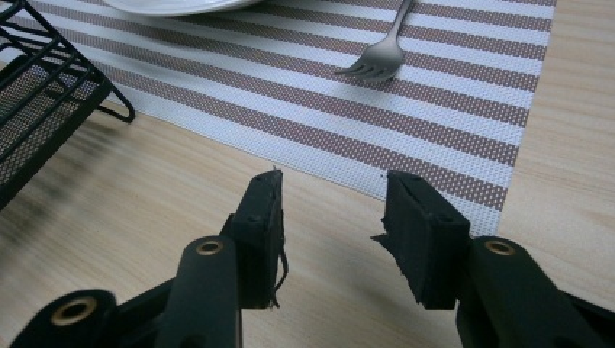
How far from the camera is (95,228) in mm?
159

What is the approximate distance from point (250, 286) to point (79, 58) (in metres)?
0.149

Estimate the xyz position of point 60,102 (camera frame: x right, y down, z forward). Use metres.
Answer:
(-0.117, -0.034, 0.149)

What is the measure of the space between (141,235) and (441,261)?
13.9 centimetres

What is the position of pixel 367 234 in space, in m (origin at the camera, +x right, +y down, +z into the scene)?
(0.026, 0.025, 0.133)

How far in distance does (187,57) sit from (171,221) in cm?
12.1

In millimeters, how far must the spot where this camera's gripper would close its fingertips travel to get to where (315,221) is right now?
31

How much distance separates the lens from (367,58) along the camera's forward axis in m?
0.177

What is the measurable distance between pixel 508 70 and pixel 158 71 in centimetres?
21.0

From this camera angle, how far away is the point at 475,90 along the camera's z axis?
6.25 inches

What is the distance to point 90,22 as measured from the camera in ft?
0.858

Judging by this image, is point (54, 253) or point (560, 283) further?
point (54, 253)

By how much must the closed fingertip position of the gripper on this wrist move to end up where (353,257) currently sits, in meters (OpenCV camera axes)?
(0.010, 0.028, 0.017)

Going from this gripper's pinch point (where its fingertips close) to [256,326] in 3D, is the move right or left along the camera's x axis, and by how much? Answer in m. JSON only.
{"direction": "left", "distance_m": 0.029}

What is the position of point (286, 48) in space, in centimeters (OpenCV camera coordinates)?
(-1.3, -8.0, 20.0)

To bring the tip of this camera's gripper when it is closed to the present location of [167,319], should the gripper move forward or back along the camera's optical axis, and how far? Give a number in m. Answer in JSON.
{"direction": "back", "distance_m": 0.063}

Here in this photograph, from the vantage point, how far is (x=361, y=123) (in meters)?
0.161

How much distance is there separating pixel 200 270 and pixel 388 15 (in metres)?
0.196

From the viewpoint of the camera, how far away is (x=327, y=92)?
0.575 feet

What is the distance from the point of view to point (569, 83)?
15.1 centimetres

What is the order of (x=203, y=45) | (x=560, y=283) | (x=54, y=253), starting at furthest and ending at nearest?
(x=203, y=45)
(x=54, y=253)
(x=560, y=283)

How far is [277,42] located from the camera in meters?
0.205

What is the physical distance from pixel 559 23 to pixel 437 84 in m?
0.078

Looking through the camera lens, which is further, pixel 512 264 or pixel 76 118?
pixel 76 118

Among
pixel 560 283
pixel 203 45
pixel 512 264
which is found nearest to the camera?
pixel 512 264

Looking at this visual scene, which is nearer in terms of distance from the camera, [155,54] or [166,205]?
[166,205]

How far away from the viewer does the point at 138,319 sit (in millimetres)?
62
